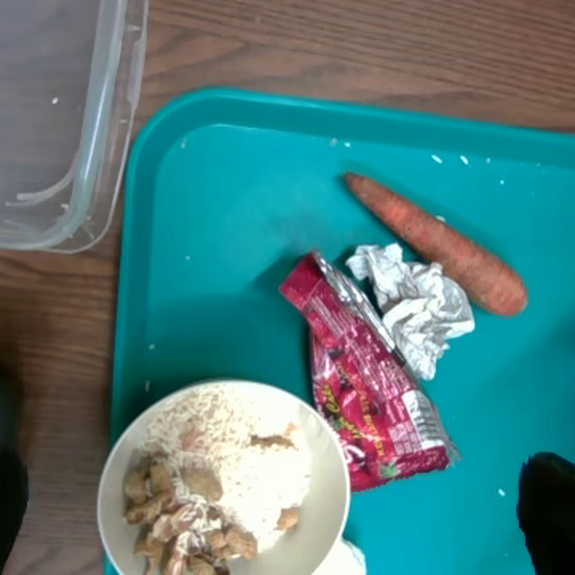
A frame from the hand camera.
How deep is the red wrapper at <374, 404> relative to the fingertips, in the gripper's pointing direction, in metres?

0.146 m

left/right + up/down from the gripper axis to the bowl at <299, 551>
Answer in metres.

0.013 m right and 0.164 m down

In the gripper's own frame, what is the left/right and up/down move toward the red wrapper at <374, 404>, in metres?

0.052 m right and 0.100 m down

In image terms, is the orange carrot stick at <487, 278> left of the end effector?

No

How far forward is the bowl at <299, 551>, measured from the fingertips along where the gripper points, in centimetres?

10.8 cm

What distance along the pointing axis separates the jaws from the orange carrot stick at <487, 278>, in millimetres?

183 mm

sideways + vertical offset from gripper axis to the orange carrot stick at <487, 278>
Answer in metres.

0.115 m right and 0.045 m down

